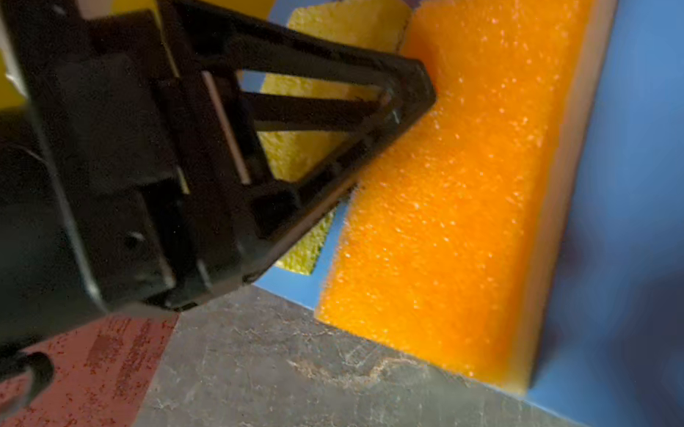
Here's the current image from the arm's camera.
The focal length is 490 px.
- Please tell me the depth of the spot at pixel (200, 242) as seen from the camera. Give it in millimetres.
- About 116mm
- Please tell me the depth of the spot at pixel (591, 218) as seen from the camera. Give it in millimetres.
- About 126mm
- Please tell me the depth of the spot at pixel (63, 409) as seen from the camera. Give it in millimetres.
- About 597mm
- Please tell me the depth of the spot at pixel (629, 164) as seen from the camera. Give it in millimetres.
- About 123mm
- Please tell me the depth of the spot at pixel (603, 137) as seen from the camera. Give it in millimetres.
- About 131mm
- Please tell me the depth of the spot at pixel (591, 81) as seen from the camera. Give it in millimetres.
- About 133mm
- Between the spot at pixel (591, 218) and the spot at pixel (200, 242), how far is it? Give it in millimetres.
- About 99mm
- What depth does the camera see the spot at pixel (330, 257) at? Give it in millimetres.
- About 198mm
